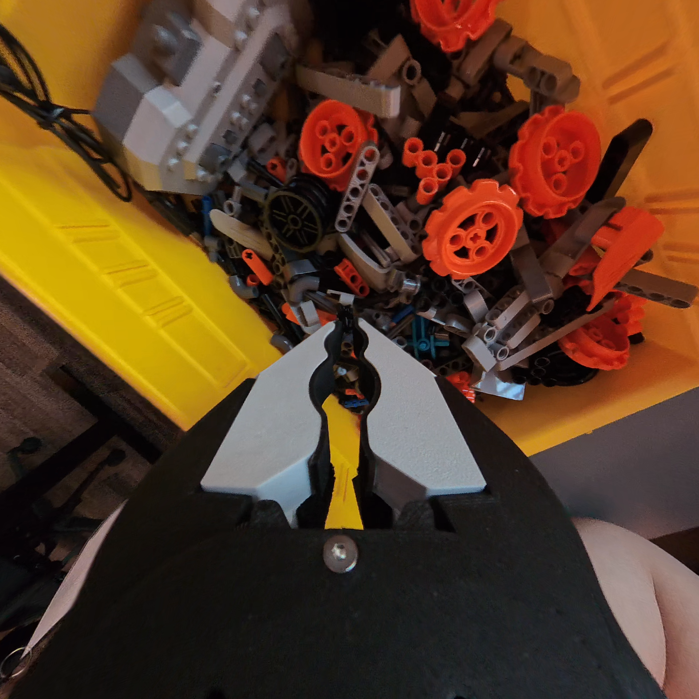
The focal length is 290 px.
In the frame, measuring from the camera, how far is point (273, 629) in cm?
4.2

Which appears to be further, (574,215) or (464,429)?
(574,215)

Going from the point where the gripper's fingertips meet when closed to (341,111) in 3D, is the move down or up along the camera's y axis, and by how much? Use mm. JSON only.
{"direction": "up", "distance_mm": 91}

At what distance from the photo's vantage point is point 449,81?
0.12m

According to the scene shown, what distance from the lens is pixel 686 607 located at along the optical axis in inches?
7.66

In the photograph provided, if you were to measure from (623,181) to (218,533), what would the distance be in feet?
0.61

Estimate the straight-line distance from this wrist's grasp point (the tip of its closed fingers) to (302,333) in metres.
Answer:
0.05

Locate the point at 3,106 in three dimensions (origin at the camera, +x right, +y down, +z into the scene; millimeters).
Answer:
(-130, -91, 110)

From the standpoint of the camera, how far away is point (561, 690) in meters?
0.04

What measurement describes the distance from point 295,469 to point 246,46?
0.487ft

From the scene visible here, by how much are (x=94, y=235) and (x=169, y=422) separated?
1.30m

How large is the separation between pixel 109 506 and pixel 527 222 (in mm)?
1995

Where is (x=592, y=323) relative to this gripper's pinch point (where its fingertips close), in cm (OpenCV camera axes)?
(13.9, -0.1, 1.4)

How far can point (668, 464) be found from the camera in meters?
0.23

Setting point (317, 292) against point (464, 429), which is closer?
point (464, 429)

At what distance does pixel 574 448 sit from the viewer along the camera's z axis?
0.773ft

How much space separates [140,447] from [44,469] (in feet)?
1.04

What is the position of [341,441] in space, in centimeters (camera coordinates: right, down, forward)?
(-0.6, 6.4, 20.2)

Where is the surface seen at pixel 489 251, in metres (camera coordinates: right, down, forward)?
(0.059, -0.041, 0.124)

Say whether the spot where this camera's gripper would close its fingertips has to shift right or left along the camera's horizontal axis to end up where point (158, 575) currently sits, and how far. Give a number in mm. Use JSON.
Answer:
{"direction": "left", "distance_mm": 31}

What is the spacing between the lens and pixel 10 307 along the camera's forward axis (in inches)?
41.19

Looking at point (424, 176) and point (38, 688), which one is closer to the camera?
point (38, 688)

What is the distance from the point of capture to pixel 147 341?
5.04 inches

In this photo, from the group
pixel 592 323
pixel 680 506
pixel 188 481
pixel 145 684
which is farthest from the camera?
pixel 680 506

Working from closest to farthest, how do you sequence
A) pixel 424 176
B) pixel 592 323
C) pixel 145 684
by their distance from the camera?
pixel 145 684 → pixel 424 176 → pixel 592 323

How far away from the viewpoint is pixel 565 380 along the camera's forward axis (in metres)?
0.18

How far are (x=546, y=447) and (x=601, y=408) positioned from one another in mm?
36
